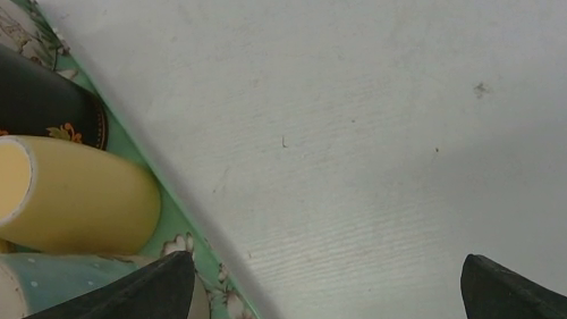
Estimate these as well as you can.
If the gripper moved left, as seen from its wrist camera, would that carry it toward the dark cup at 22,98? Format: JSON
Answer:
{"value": "yes"}
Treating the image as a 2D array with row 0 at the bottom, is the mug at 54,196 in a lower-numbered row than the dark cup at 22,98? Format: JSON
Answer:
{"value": "yes"}
